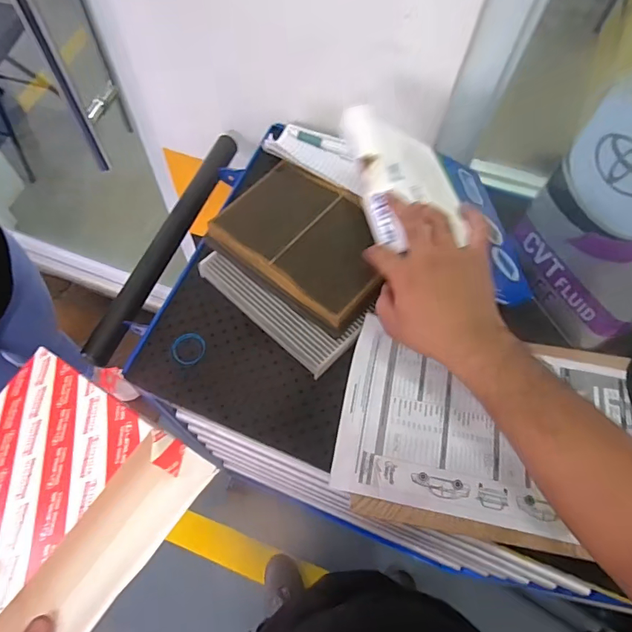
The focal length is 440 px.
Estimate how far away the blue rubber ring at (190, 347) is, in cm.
55.1
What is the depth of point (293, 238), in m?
0.54
